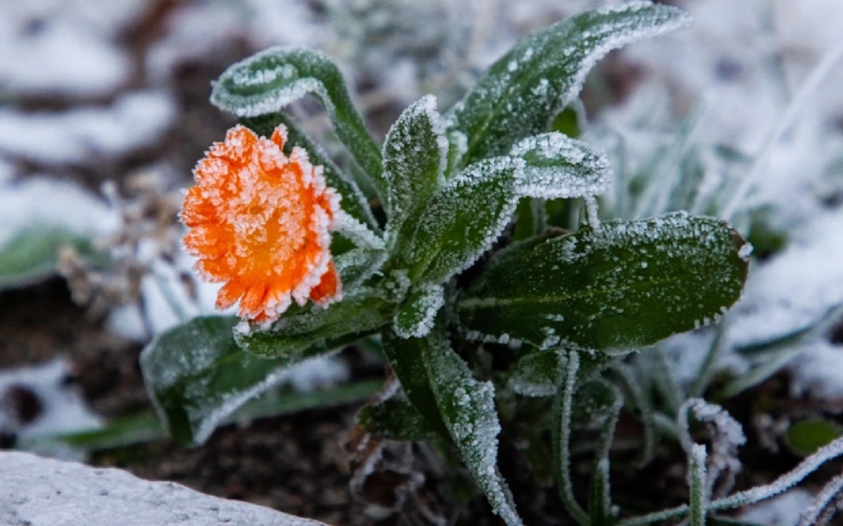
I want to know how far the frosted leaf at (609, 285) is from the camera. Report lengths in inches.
11.7in

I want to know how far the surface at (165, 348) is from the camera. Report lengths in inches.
13.8in

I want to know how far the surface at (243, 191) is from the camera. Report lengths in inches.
10.8in

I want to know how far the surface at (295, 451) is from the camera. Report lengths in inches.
15.9in

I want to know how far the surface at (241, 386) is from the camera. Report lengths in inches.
13.2in

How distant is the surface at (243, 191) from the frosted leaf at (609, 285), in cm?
8.8cm

